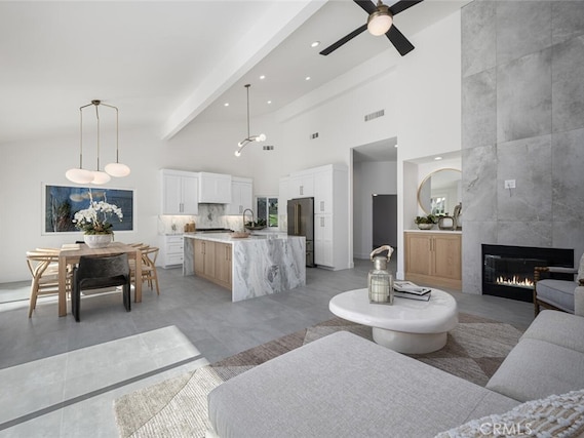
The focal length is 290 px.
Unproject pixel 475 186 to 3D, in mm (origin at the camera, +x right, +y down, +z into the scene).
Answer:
(2792, -500, 4411)

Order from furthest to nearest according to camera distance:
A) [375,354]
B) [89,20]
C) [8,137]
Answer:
1. [8,137]
2. [89,20]
3. [375,354]

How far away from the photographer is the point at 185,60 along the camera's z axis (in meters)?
3.73

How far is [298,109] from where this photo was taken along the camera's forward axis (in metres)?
7.79

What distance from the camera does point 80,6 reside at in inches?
92.9

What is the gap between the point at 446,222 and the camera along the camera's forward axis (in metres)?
5.22

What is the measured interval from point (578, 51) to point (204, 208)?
766 cm

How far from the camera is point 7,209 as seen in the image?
5.19 m

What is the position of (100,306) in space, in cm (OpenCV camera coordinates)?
(-258, 117, 381)

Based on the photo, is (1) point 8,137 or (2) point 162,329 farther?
(1) point 8,137

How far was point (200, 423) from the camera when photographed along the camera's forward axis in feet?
5.31

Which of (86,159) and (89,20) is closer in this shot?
(89,20)

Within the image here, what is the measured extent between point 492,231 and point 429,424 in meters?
4.28

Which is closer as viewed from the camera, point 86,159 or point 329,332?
point 329,332

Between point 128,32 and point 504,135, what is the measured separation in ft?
15.9

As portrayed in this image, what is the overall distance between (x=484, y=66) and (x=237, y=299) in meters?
4.96

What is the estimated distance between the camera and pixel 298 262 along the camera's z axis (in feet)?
16.0

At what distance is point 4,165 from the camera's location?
513 cm

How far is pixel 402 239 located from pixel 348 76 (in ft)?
12.5

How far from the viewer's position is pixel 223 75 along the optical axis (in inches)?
157

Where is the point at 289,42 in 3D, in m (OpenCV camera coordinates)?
(-0.04, -2.92, 4.75)

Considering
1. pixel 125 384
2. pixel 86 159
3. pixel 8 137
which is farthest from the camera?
pixel 86 159

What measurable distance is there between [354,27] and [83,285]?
17.5 ft
